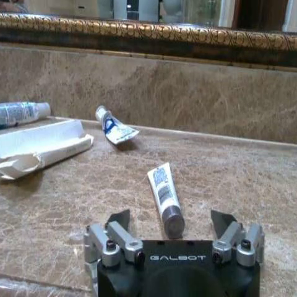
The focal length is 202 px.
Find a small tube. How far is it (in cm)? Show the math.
Pixel: (166, 199)
Edges: (156, 204), (177, 198)
Size in the image = sqrt((177 - 156)^2 + (204 - 198)^2) = 22 px
True size: about 2.6 cm
Distance from the camera = focal length * true size / size in the image = 202 * 2.6 / 22 = 23.9 cm
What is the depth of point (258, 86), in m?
0.452
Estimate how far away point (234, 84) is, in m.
0.455
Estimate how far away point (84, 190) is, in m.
0.261
